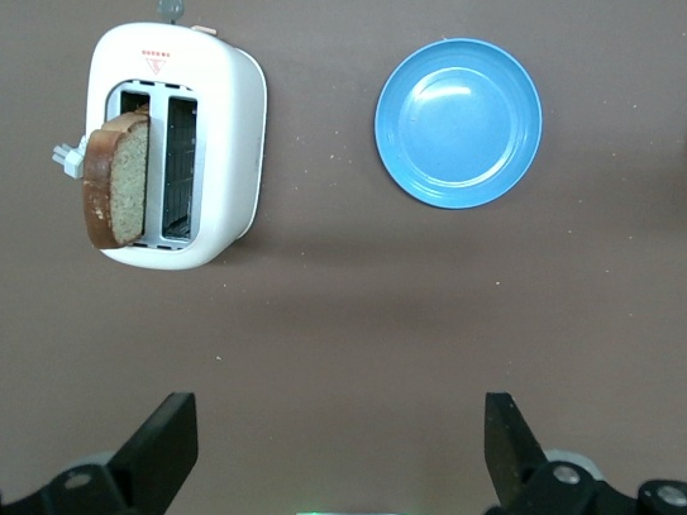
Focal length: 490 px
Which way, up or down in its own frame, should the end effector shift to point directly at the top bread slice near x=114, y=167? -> It's up.
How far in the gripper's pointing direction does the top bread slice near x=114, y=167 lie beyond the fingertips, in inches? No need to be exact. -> About 8 in along the axis.
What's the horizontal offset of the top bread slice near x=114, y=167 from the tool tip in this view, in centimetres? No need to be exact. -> 19 cm left or so.
